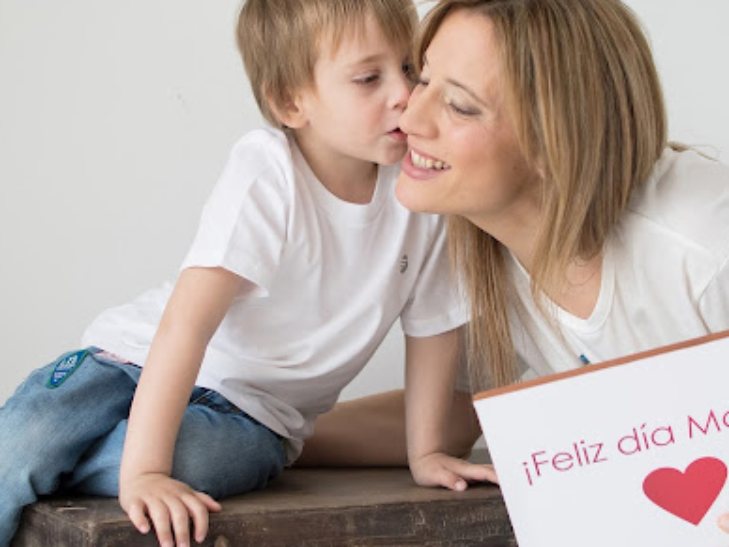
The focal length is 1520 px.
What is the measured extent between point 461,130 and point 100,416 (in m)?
0.50

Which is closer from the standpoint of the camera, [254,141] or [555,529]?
[555,529]

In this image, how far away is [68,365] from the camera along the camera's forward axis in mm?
1676

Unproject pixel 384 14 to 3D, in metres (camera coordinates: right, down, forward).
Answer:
(0.02, -0.27, 1.61)

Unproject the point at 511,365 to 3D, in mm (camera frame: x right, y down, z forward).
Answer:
(159, 99, 1637)

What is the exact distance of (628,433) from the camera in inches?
49.3

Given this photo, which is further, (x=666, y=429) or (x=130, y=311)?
(x=130, y=311)

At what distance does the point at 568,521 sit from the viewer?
1282 millimetres

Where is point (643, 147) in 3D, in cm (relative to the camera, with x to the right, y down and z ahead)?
(27, -12, 144)

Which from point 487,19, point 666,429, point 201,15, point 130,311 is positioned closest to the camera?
point 666,429

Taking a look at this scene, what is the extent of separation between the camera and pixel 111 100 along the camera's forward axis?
2111 mm

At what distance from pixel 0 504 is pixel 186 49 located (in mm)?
813

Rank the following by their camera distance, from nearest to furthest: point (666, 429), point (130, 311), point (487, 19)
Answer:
point (666, 429), point (487, 19), point (130, 311)

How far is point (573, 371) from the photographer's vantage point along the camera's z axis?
1236 mm

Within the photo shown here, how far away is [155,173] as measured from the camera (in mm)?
2134

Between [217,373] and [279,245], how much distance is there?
18cm

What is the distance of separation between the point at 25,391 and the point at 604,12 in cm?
72

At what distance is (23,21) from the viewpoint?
6.84ft

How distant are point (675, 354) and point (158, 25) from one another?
111cm

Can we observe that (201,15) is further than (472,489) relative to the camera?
Yes

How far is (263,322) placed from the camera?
1663 millimetres

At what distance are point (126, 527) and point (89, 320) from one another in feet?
2.51

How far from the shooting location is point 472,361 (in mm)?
1719
